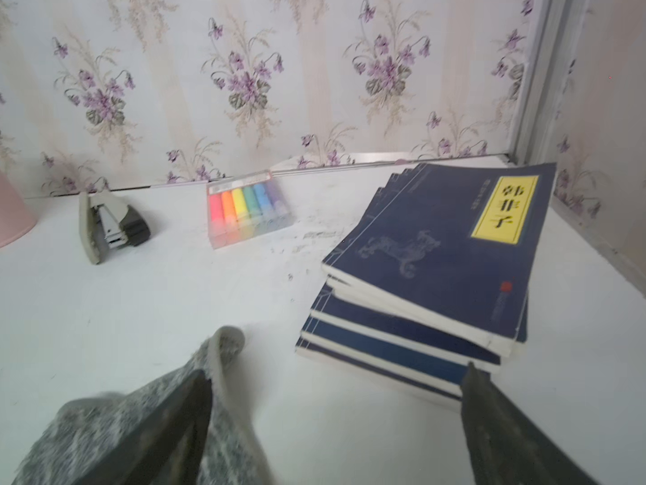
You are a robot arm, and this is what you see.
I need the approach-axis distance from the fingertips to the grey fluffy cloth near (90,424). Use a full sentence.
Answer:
Counting only the direction the gripper points, the grey fluffy cloth near (90,424) is ahead of the jaw tips by 57mm.
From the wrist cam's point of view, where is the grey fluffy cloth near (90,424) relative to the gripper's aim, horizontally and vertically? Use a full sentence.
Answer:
The horizontal and vertical correction to target the grey fluffy cloth near (90,424) is 157mm to the left and 117mm down.
